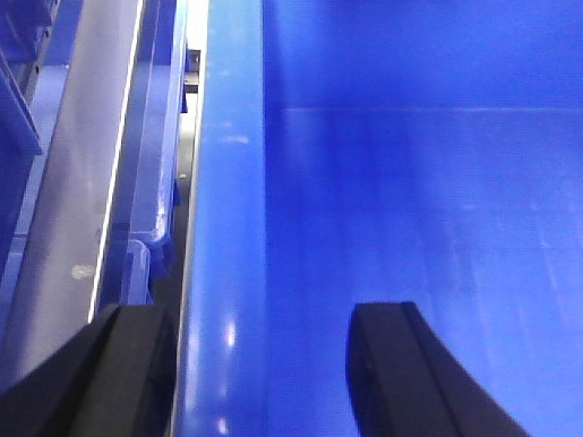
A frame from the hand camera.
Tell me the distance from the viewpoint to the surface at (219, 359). It's about 5.0 inches away.
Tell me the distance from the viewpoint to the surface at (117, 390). It's about 3.4 inches away.
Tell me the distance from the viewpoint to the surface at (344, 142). It's about 13.1 inches away.
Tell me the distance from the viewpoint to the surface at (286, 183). It's about 12.6 inches away.
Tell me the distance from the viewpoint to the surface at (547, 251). It's about 12.3 inches away.
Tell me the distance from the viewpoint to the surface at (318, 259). It's about 11.8 inches away.
